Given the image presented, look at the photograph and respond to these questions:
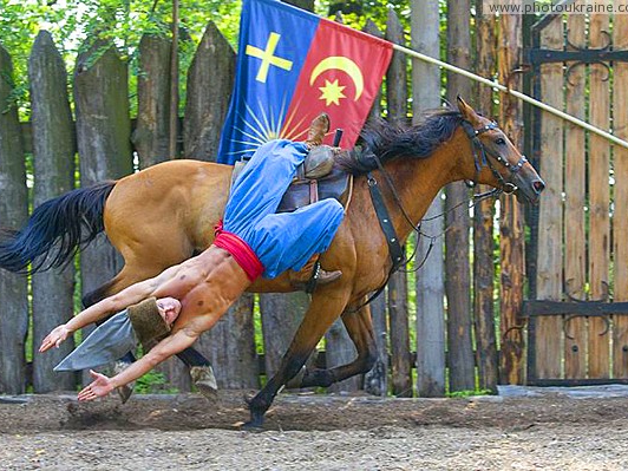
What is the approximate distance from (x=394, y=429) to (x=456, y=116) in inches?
91.6

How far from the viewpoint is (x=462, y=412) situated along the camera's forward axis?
13905 mm

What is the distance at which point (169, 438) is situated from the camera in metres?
11.3

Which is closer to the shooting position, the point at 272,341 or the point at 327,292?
the point at 327,292

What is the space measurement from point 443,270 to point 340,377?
2.02 m

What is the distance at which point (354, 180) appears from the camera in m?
13.4

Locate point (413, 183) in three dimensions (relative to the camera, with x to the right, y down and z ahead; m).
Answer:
(0.62, -0.32, 13.57)

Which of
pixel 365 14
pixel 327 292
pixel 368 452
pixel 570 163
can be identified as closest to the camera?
pixel 368 452

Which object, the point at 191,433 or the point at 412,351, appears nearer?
the point at 191,433

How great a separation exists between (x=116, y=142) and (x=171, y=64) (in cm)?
68

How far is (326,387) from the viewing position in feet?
47.9

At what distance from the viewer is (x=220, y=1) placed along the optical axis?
18.2 metres

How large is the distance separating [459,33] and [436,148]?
2.02 metres

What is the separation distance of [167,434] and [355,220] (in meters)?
2.22

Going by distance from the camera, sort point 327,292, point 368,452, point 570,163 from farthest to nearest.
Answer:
1. point 570,163
2. point 327,292
3. point 368,452

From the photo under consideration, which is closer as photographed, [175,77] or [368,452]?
[368,452]

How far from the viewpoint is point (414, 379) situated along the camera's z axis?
1589 cm

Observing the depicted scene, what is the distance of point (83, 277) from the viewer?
1532cm

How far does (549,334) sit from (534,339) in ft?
0.37

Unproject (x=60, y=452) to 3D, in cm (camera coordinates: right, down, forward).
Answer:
(-122, 105, 1057)

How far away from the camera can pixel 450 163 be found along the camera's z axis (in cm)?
1372

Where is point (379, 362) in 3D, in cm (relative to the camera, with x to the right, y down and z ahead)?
(46, 89, 1542)

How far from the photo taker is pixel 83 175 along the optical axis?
1529cm
